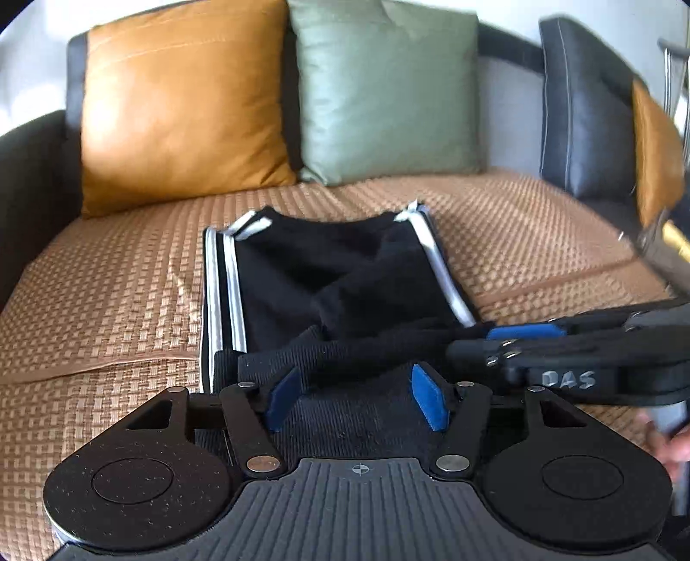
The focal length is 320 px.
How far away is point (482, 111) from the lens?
0.717 metres

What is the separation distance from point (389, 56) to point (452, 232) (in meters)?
0.356

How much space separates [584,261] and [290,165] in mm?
544

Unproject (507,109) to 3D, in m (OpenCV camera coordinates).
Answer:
(0.425, -0.510, 0.725)

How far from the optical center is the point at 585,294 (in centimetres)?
35.7

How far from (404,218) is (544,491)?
0.335 meters

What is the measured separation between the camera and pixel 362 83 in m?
0.491

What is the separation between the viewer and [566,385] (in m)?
0.096

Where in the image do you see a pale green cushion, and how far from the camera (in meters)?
(384,91), 0.505 meters

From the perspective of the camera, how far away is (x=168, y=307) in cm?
29.0

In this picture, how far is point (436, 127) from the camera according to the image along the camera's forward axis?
1.855 feet

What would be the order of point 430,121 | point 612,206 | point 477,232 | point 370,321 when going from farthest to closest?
point 612,206, point 430,121, point 477,232, point 370,321

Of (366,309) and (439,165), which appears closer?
(366,309)

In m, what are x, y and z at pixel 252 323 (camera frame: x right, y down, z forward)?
(-0.083, 0.025, 0.251)

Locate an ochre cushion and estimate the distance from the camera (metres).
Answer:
(181,104), 0.401 metres

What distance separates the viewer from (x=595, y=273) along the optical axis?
39.9 cm

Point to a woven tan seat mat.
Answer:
(108, 302)

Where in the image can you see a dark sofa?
(30, 181)

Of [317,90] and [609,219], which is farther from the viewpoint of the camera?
[609,219]

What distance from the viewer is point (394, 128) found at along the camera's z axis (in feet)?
1.792

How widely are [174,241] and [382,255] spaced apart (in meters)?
0.281
